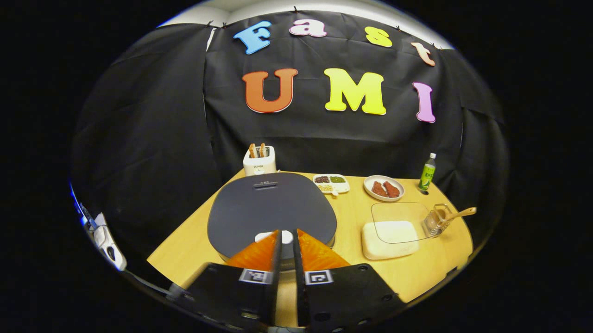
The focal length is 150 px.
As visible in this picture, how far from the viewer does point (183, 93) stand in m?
0.541

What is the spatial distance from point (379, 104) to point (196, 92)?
1.037m

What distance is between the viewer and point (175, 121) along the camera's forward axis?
1.865 ft

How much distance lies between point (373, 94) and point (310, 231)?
801mm

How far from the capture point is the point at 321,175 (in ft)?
2.365

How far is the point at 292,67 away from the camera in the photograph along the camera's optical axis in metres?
0.611

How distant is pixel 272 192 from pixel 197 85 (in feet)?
2.857

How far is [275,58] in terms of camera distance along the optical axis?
1.938 ft

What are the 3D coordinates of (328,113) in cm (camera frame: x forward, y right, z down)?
(70.5, 16.7, -32.0)

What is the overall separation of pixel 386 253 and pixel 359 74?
34.52 inches

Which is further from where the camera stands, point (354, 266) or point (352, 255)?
point (352, 255)

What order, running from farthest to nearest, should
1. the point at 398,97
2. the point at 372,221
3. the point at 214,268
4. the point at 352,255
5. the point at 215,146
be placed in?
1. the point at 215,146
2. the point at 398,97
3. the point at 372,221
4. the point at 352,255
5. the point at 214,268

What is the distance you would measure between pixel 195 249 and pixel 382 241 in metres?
0.515

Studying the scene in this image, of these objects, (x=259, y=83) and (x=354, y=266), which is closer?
(x=354, y=266)

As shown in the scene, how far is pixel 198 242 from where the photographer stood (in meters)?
0.314

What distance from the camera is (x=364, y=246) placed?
30.2 cm

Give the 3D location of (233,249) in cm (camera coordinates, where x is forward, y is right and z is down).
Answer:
(14.7, -7.9, 11.7)

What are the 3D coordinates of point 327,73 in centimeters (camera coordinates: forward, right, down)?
(61.1, 16.6, -55.9)

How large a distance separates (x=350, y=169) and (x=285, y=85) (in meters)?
0.646

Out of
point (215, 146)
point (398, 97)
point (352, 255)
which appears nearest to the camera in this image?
point (352, 255)

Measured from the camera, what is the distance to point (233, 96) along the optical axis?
0.693m

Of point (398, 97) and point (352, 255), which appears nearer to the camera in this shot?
point (352, 255)

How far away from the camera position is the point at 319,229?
181mm
